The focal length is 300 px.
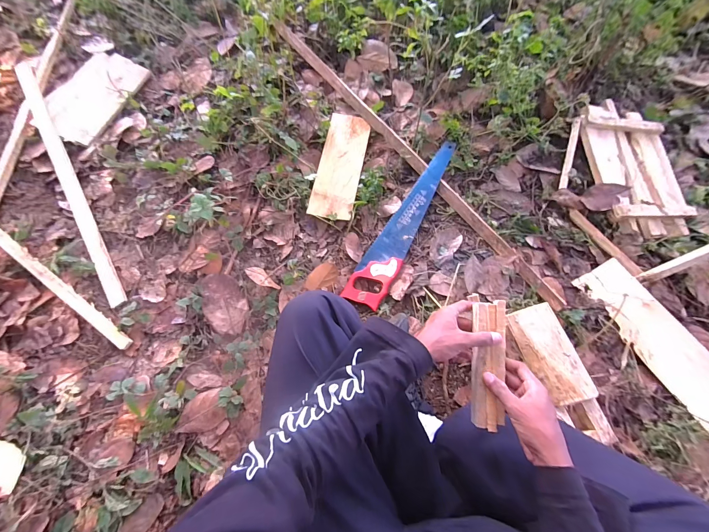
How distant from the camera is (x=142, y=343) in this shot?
66.5 cm

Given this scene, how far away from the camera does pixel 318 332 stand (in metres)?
0.439

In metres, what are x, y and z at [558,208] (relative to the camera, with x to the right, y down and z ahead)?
(0.488, -0.138, 0.723)

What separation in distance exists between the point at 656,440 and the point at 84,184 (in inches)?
54.50

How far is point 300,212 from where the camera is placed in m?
0.766

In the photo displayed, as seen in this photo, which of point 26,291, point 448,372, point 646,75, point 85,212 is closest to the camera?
point 448,372

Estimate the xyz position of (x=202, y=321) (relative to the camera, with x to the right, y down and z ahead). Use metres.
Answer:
(-0.339, 0.123, 0.676)

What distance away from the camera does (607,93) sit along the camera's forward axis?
31.68 inches

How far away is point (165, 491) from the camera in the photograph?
0.568 metres

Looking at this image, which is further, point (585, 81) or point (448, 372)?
point (585, 81)

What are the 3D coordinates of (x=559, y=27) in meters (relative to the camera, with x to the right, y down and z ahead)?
(0.493, -0.572, 0.726)

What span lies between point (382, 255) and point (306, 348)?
34.8cm

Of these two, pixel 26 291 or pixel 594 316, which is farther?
pixel 26 291

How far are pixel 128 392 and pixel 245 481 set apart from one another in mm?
464

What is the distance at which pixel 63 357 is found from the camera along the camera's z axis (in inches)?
25.88

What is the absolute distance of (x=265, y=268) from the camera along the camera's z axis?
72.5cm

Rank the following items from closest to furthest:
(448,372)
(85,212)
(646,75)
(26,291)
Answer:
(448,372), (26,291), (85,212), (646,75)

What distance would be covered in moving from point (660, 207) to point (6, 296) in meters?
1.518

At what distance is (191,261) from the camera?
2.346ft

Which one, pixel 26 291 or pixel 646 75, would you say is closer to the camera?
pixel 26 291

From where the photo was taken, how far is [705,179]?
0.760m

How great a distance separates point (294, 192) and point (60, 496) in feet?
2.439

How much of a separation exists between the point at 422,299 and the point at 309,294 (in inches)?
11.91
